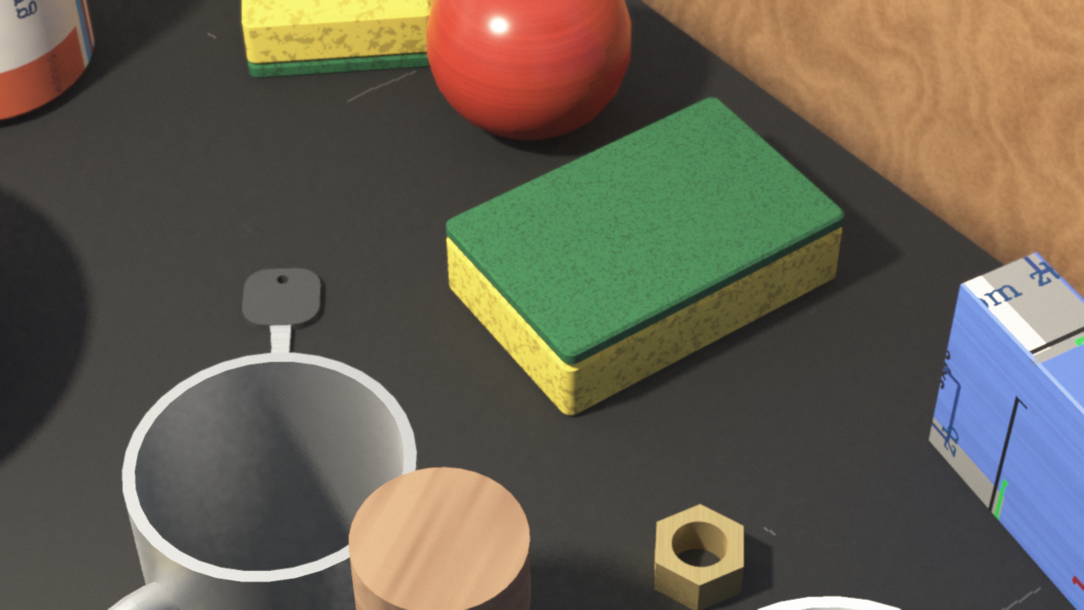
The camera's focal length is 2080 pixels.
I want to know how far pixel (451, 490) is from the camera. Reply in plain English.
From where the picture was taken, pixel (451, 490) is about 35.2 cm away.
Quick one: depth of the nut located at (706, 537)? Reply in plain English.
From the lens, the nut located at (706, 537) is about 62.3 cm away.
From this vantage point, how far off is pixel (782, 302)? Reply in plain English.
The camera's distance to pixel (782, 302) comes out to 69.4 cm.
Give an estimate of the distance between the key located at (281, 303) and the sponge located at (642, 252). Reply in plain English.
distance from the key located at (281, 303) to the sponge located at (642, 252) is roughly 12.3 cm
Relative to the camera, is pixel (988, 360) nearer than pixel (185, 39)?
Yep.
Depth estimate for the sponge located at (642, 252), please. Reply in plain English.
Along the camera's viewing axis, the sponge located at (642, 252) is 67.1 cm out.
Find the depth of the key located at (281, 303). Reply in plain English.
The depth of the key located at (281, 303) is 69.5 cm.
